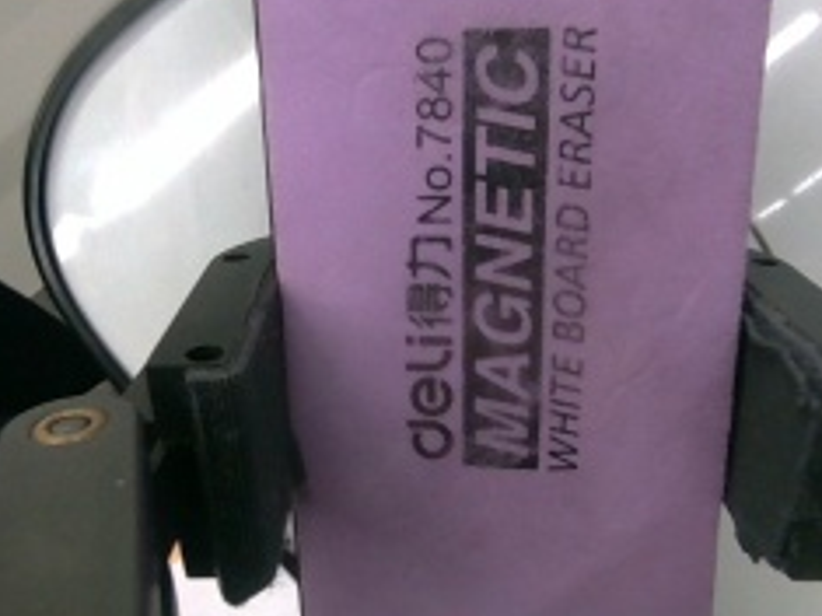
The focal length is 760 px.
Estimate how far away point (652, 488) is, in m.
0.098
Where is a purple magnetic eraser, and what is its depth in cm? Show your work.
Pixel: (512, 299)
Edges: (288, 327), (732, 327)
Size in pixels = 732 − 288 = 444 px
Real size ≈ 5.5 cm
Distance from the camera = focal length × real size ÷ size in pixels = 760 × 5.5 ÷ 444 = 9.4 cm
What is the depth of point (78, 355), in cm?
128.6
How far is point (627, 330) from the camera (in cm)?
9.3
